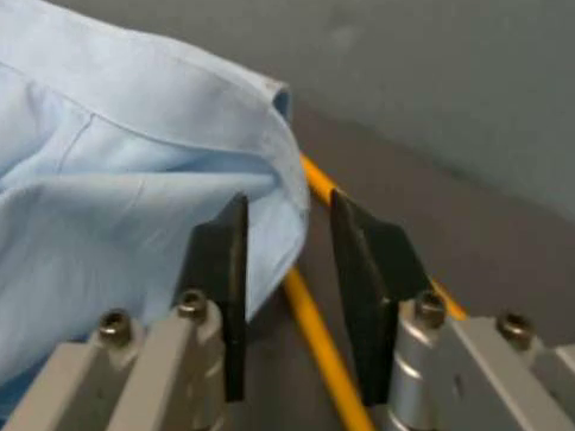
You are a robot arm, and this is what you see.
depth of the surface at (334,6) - 31.7 cm
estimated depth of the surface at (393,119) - 34.9 cm
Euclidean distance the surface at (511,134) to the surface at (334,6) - 16.4 cm
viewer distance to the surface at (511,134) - 32.7 cm
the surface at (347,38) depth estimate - 32.6 cm
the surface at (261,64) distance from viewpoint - 36.1 cm
